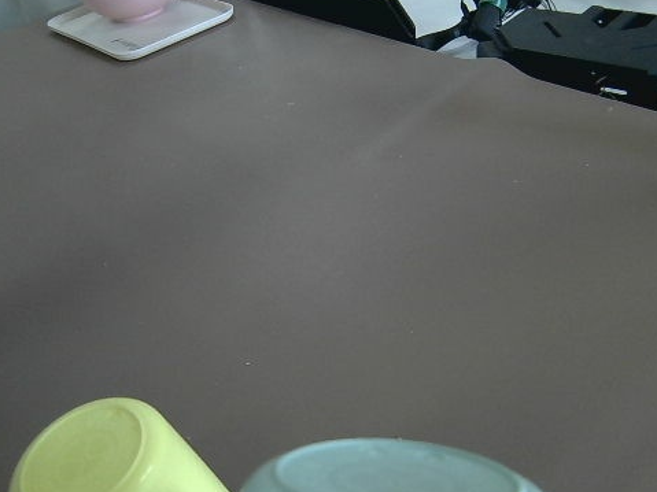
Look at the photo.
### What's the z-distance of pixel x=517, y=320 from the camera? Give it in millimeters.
451mm

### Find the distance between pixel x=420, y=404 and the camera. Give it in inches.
16.0in

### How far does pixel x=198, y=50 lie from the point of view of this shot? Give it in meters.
0.949m

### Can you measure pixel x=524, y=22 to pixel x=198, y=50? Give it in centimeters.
46.1cm

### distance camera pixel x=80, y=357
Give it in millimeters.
479mm

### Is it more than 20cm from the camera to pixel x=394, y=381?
Yes

